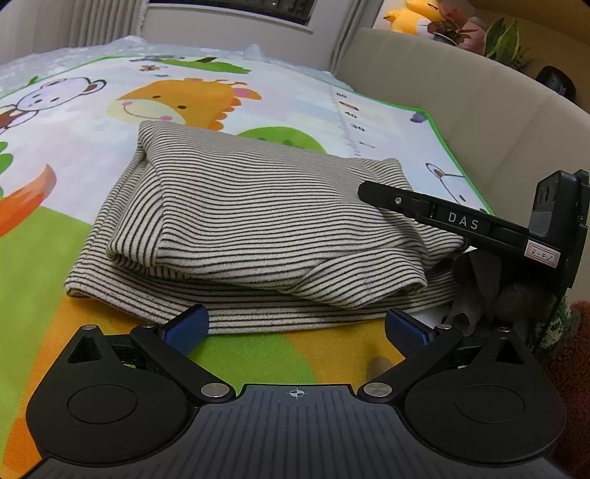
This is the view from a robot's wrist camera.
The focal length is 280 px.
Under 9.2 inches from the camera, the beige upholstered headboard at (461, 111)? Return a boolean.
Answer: false
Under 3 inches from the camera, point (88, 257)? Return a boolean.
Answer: false
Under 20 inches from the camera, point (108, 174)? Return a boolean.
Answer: true
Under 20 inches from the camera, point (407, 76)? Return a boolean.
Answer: false
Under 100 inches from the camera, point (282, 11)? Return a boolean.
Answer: true
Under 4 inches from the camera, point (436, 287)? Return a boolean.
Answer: false
